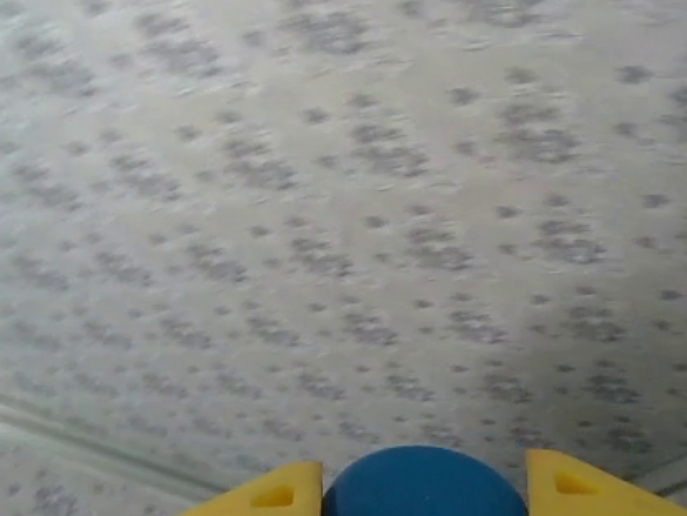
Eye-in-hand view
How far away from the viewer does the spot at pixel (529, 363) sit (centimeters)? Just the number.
50.7
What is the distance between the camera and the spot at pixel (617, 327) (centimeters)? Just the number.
44.9
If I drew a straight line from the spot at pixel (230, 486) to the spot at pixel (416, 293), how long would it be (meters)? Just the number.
0.484
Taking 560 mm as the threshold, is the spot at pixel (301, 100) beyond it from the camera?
no
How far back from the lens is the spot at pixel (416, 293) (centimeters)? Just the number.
47.6
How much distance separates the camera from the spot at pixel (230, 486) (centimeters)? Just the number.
83.5
